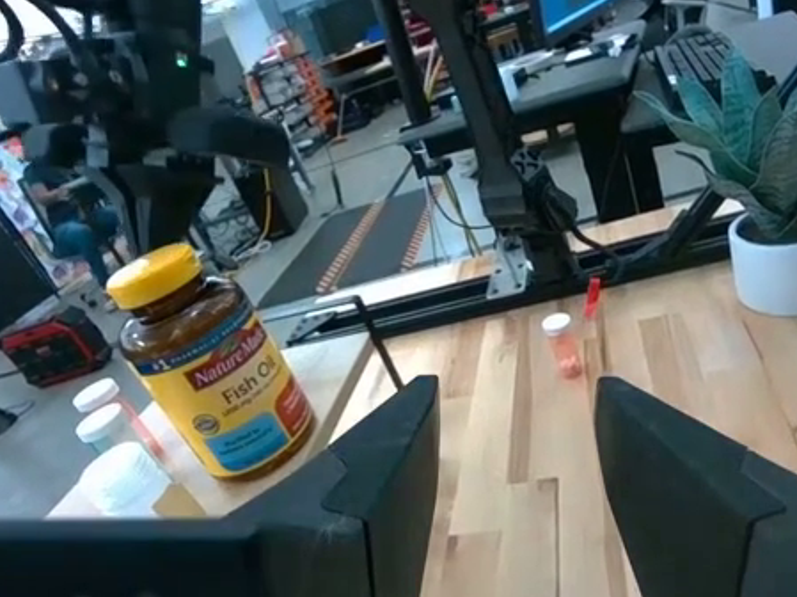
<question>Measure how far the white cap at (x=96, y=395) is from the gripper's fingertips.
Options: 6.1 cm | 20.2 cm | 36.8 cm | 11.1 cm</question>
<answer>36.8 cm</answer>
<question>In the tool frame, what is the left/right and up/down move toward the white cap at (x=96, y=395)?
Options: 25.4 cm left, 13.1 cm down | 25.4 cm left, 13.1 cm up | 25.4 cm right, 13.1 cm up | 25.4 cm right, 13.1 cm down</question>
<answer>25.4 cm left, 13.1 cm down</answer>
